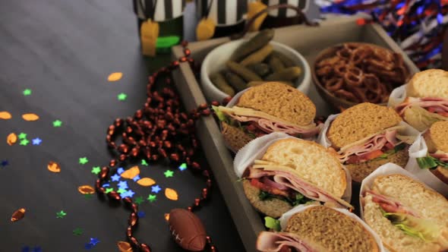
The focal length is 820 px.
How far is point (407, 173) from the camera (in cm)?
75.1
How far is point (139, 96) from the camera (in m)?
0.929
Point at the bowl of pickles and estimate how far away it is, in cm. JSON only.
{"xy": [252, 66], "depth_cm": 90.9}
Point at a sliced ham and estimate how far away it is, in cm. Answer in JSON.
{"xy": [298, 185], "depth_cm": 72.3}
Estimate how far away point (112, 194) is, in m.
0.811
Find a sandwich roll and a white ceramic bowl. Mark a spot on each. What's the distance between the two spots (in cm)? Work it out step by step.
Sandwich roll: at (290, 174), depth ≈ 72.5 cm
White ceramic bowl: at (225, 55), depth ≈ 92.7 cm
Gap across the image ≈ 13.5 cm
Depth gap = 92.7 - 72.5 = 20.2 cm
Total distance = sqrt(gap across the image^2 + depth gap^2) = sqrt(13.5^2 + 20.2^2) = 24.3 cm
